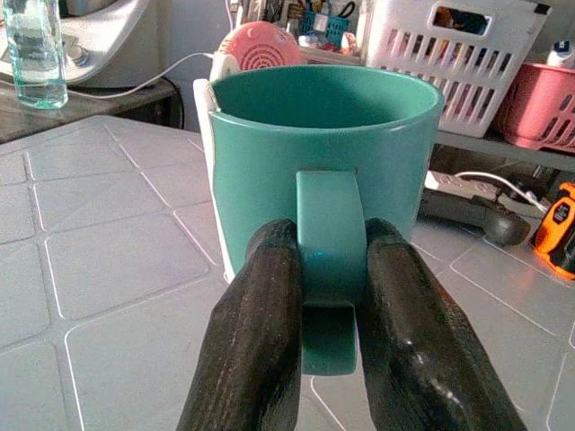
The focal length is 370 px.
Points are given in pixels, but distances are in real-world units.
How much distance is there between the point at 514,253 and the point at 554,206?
7.6 cm

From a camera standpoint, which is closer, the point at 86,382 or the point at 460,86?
the point at 86,382

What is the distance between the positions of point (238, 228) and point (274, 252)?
0.05m

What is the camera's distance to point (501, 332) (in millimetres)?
285

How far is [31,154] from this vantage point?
42.3 centimetres

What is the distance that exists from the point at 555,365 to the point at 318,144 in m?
0.29

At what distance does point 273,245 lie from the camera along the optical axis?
0.08 meters

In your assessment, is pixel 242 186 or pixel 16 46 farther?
pixel 16 46

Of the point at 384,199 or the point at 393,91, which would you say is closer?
the point at 384,199

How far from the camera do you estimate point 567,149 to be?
59.2 centimetres

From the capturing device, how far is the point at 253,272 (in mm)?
69

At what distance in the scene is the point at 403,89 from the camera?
0.15 metres

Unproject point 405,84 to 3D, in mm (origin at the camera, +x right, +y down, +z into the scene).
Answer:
(49, -52, 149)

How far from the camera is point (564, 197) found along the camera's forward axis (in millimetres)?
417

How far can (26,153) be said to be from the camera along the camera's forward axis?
1.389 ft

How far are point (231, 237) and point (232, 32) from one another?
476 mm

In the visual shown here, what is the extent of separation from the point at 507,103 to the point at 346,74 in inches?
22.97

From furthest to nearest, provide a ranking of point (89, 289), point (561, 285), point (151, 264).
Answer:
1. point (561, 285)
2. point (151, 264)
3. point (89, 289)

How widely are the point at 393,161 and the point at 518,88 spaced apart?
629mm

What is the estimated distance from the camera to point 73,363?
191 mm

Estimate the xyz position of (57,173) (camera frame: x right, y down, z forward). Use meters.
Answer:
(-0.247, -0.039, 0.391)

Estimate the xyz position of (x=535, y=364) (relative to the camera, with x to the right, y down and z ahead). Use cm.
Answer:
(17.9, 11.1, 25.9)

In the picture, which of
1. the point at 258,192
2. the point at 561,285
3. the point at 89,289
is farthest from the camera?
the point at 561,285
